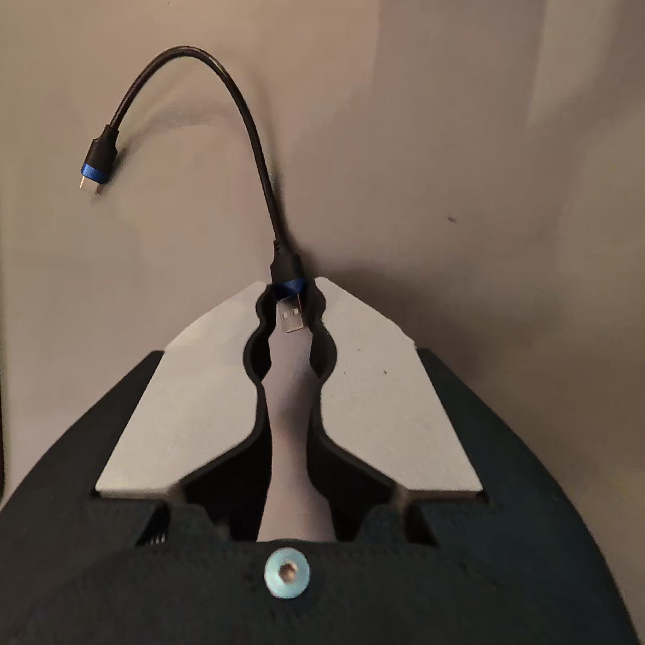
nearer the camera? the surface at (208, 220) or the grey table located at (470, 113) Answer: That's the grey table located at (470, 113).
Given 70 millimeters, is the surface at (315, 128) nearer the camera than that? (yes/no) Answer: no
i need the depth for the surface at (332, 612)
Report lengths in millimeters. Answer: Its depth is about 46 millimeters.
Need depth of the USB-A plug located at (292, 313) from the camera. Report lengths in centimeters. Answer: About 14.3 centimeters.
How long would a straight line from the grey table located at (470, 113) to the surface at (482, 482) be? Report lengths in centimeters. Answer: Around 11.5 centimeters.
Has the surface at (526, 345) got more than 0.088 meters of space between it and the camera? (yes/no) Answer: yes
